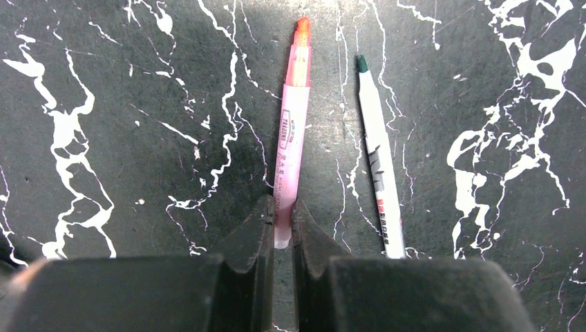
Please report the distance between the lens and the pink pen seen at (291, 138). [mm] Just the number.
132
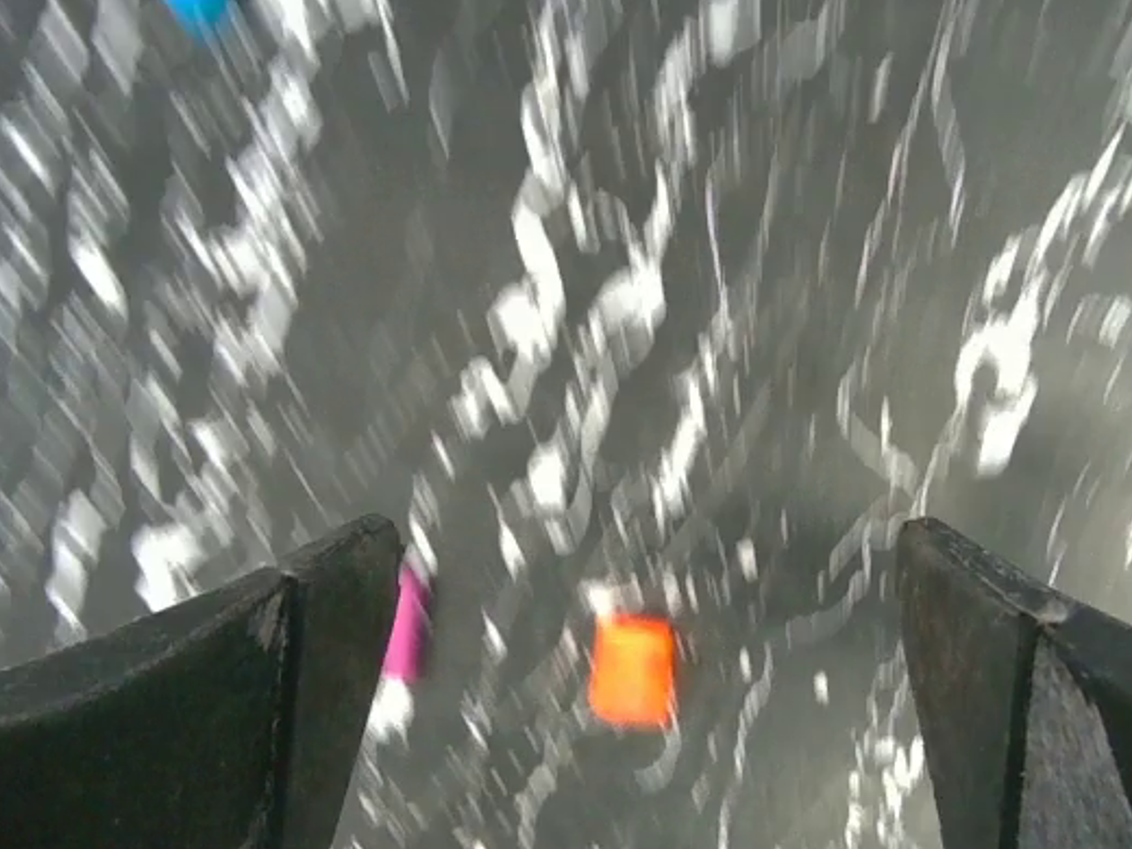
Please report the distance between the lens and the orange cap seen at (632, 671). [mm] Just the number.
323
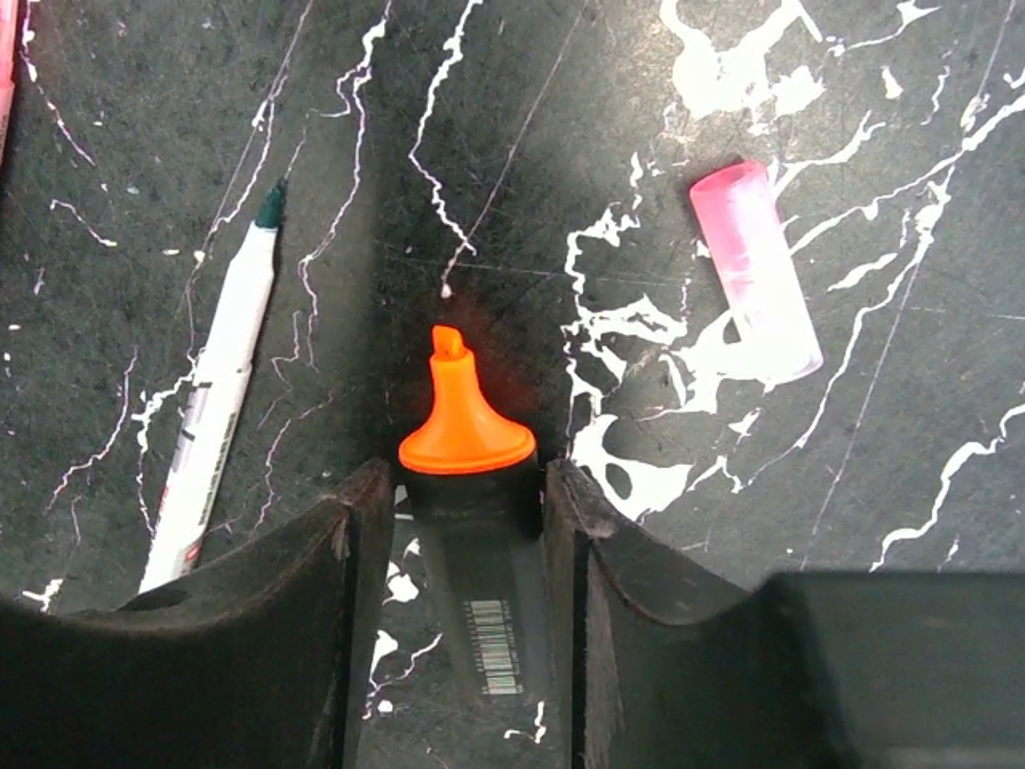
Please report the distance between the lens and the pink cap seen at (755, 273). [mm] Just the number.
121
